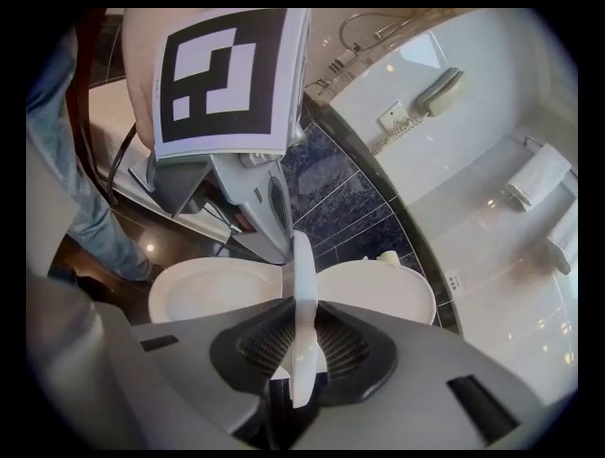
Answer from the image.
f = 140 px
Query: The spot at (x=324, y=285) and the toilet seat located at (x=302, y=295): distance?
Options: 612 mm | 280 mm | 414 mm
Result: 414 mm
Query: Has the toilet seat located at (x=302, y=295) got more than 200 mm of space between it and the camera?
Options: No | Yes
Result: No
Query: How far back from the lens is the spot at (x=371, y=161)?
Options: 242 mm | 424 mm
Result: 424 mm
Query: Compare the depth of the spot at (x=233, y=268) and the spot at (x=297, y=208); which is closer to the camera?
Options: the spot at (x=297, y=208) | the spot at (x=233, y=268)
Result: the spot at (x=233, y=268)
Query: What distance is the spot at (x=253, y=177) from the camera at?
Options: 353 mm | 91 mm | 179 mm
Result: 91 mm
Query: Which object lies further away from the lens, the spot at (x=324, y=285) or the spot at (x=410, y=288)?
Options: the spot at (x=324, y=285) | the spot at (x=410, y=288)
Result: the spot at (x=324, y=285)
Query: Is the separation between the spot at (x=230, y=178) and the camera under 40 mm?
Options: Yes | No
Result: No
